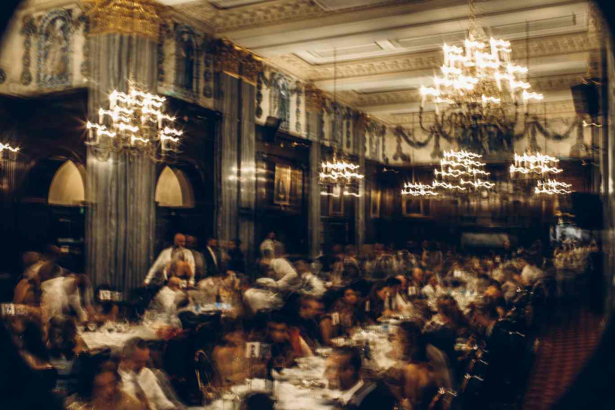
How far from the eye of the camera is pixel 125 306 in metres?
5.31

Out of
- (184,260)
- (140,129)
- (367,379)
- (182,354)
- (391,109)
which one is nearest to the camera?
(367,379)

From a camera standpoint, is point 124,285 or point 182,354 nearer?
point 182,354

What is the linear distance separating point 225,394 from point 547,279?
628cm

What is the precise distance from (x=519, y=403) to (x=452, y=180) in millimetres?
6576

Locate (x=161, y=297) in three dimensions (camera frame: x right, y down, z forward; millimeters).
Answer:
(-1577, 996, 5355)

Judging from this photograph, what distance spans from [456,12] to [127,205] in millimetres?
5235

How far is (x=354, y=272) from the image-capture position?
29.9 ft

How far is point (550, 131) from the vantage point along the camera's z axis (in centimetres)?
833

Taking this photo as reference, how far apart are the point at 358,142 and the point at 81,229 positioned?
6.27 meters

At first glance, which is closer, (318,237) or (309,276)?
(309,276)

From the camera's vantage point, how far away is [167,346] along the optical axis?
12.6ft

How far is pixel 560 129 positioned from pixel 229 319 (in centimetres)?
661

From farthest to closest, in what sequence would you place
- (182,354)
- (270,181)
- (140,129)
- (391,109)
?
(391,109) → (270,181) → (140,129) → (182,354)

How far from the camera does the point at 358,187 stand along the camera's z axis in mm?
11289

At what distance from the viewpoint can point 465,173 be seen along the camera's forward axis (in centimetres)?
886

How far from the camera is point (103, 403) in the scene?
2848mm

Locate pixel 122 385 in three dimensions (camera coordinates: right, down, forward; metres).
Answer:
(-1.14, 1.11, 3.06)

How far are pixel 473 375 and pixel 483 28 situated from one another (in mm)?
5842

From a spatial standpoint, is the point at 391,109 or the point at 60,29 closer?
the point at 60,29

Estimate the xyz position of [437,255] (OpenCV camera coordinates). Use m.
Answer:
(2.37, 0.92, 9.06)

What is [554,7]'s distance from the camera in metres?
6.82

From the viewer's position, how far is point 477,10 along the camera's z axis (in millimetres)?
6801
